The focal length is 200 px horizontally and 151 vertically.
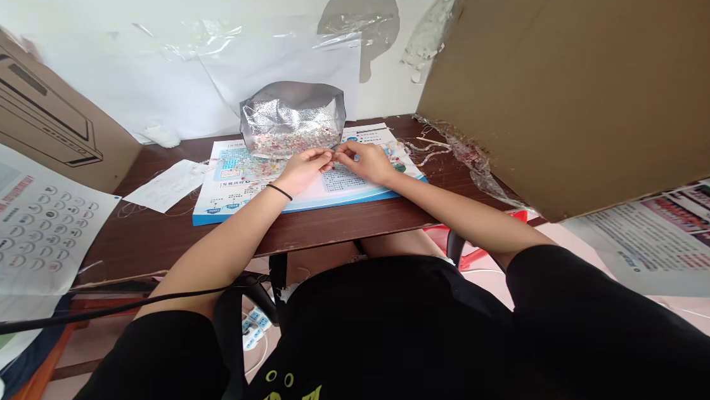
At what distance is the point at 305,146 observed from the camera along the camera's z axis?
0.438m

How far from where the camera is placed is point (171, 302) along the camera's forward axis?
19.9 cm

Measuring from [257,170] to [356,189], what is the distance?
0.676 ft

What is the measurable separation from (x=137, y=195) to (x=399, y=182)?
0.484 meters

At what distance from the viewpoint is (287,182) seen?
12.12 inches

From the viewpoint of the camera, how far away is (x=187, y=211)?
33.1cm

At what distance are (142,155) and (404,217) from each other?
596 millimetres

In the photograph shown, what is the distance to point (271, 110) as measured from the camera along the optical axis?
393mm

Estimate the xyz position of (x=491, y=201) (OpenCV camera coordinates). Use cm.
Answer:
(23.7, 0.2, 37.6)

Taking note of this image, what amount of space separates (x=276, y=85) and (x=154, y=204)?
36.2 centimetres

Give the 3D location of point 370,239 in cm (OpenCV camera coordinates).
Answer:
(3.7, 13.6, 53.7)

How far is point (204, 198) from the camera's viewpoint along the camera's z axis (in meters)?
0.346

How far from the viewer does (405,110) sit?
1.745 feet

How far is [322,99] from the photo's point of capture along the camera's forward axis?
0.408m

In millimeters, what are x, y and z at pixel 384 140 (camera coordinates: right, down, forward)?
(68, -186, 468)

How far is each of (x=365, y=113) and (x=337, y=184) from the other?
0.956 ft

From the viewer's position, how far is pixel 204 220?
32.3 cm

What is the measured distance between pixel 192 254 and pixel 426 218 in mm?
335
